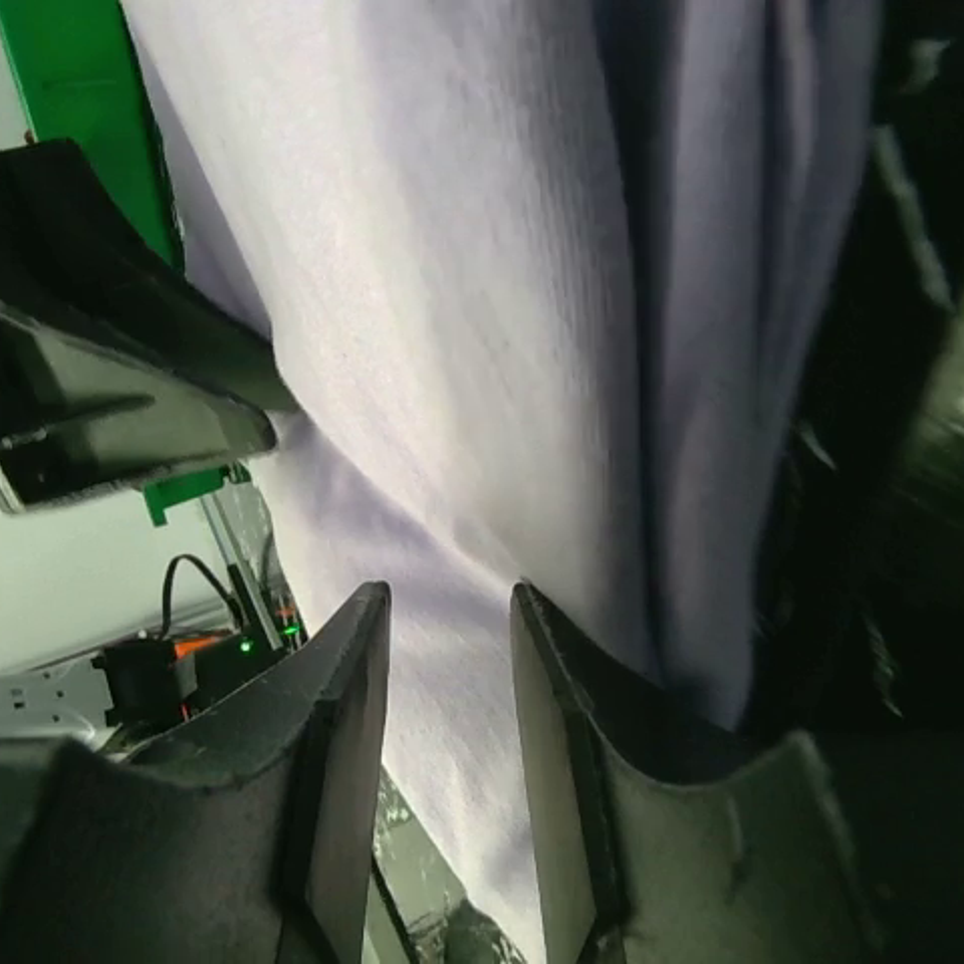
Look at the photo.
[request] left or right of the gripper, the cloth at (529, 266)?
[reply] Right
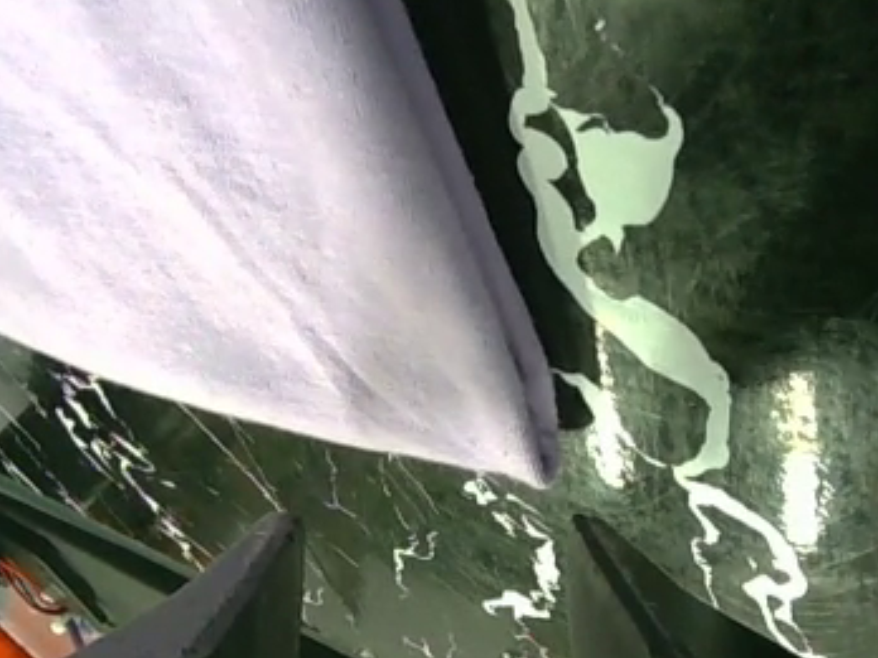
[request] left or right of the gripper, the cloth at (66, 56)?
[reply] Left
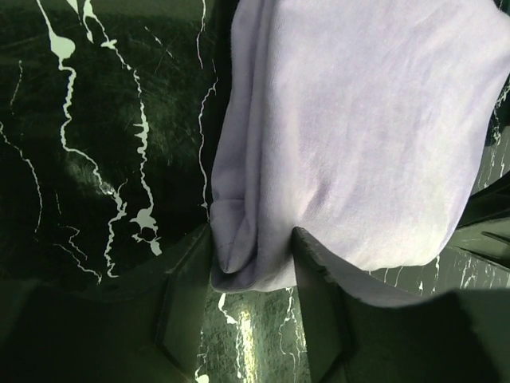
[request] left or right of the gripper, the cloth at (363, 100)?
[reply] Right
